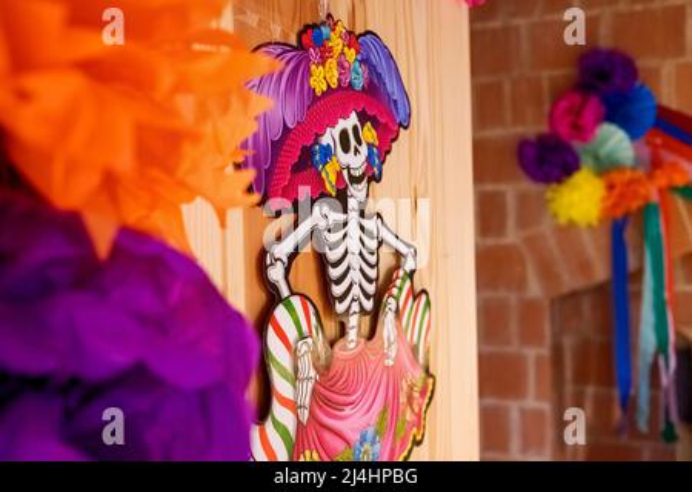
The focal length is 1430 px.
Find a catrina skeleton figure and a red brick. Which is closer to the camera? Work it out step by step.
Catrina skeleton figure: at (349, 239), depth ≈ 168.9 cm
Red brick: at (651, 31), depth ≈ 375.7 cm
Comparison: 168.9 < 375.7
Closer: catrina skeleton figure
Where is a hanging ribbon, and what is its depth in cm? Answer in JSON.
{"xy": [669, 302], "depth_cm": 375.9}
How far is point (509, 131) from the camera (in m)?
3.993
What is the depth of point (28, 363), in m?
1.081
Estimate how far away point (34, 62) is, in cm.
105.4
